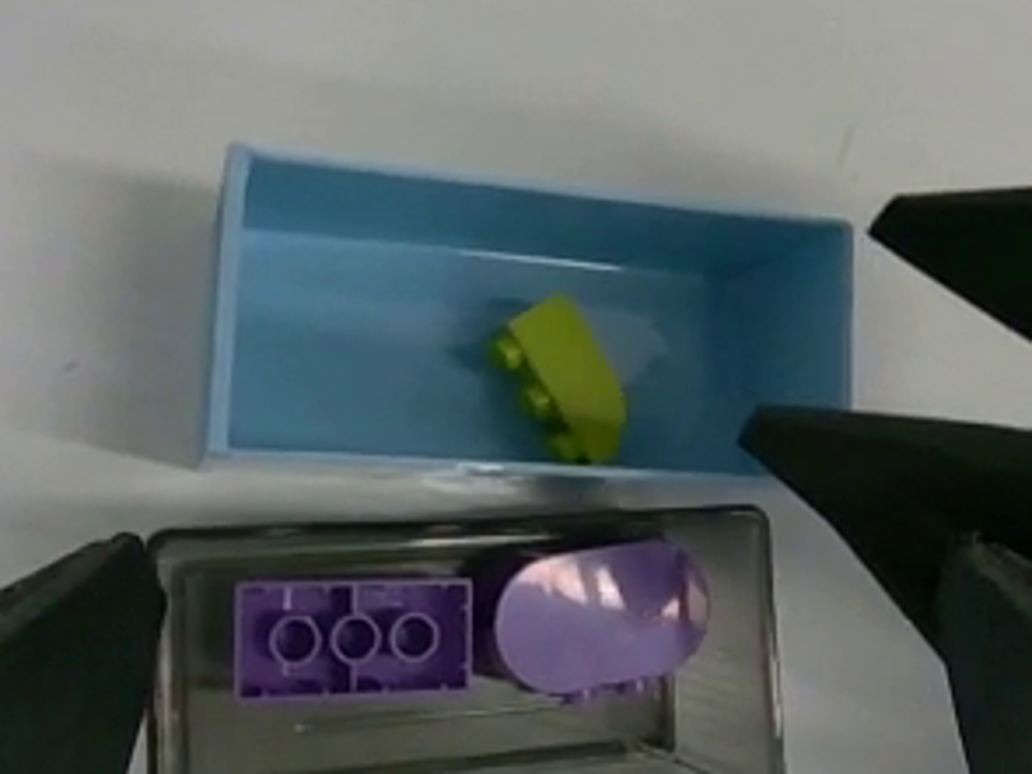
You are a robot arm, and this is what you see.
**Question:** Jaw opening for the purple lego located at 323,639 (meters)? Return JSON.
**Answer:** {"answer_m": 0.031}

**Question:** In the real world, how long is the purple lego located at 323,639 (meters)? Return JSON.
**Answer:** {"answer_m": 0.063}

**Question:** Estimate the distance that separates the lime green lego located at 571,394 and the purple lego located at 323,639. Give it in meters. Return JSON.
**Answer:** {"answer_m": 0.095}

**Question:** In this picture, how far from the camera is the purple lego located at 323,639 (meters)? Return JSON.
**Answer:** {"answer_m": 0.367}

